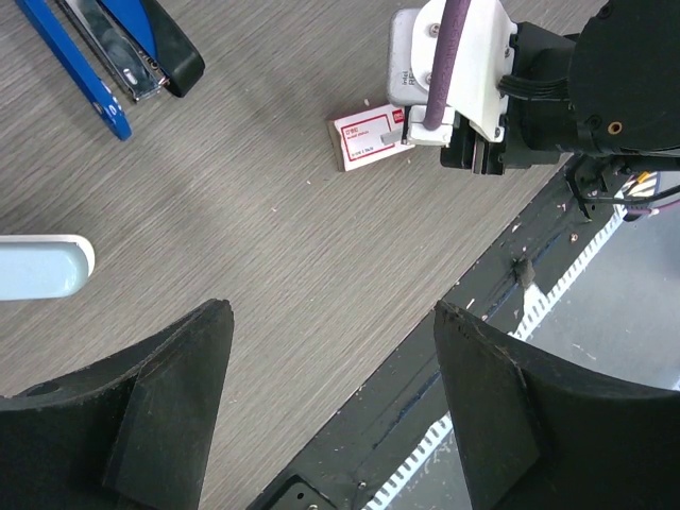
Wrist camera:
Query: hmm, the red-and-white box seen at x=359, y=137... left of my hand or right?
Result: right
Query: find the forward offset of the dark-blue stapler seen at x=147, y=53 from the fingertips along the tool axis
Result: approximately 0.160m
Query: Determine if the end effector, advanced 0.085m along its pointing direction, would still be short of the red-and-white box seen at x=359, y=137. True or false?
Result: true
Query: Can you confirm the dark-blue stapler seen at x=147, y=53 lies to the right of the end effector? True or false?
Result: false
